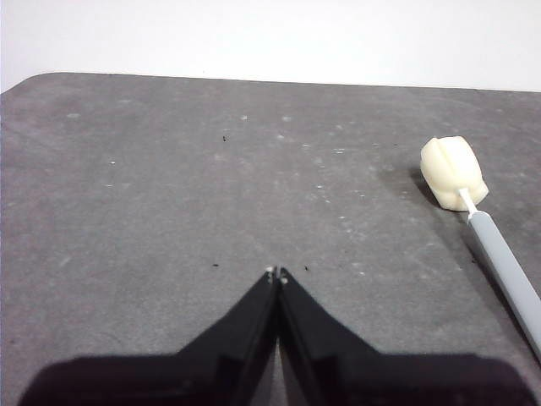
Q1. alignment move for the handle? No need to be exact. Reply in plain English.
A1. Needs 18 centimeters right and 9 centimeters down to point at the handle.

